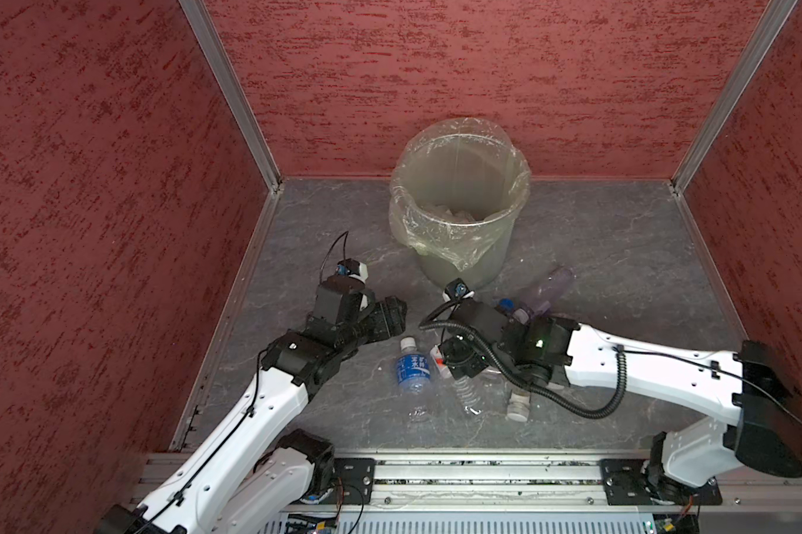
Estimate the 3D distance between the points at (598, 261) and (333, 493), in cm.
75.4
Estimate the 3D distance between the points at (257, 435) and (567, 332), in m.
0.381
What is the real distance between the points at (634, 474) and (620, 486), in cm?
3.3
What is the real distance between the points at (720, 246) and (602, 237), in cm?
29.8
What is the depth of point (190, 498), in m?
0.420
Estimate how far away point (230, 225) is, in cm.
106.4
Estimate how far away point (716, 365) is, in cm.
44.7
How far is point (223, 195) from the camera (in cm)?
102.5
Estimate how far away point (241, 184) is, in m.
1.115
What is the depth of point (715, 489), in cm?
75.3
